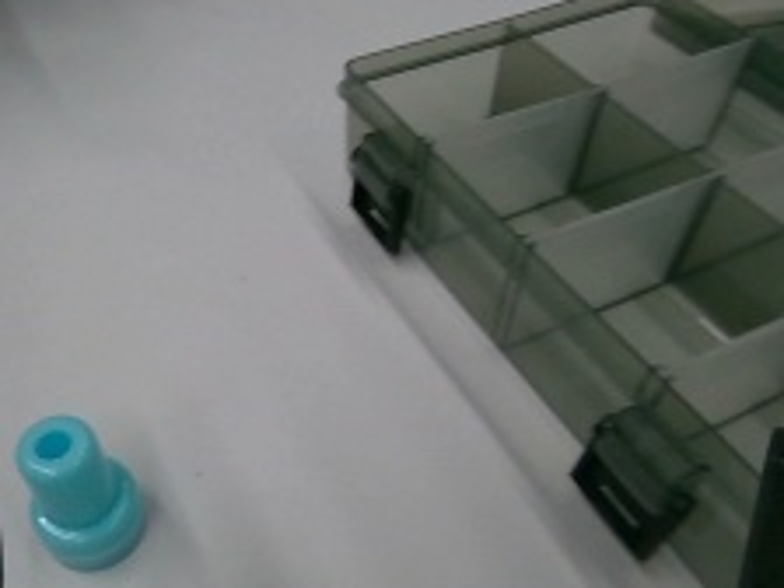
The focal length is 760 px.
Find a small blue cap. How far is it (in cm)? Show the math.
Position in the image: (85, 491)
Edges: (31, 507), (127, 475)
Size in pixels = sqrt((127 - 31)^2 + (507 - 475)^2) = 101 px
Physical size ≈ 2.4 cm
Depth = focal length * physical size / size in pixels = 760 * 2.4 / 101 = 18.1 cm
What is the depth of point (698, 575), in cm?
17.7
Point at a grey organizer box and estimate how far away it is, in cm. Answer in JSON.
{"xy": [705, 180], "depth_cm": 20.4}
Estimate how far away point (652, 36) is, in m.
0.280
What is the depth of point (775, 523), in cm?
7.9
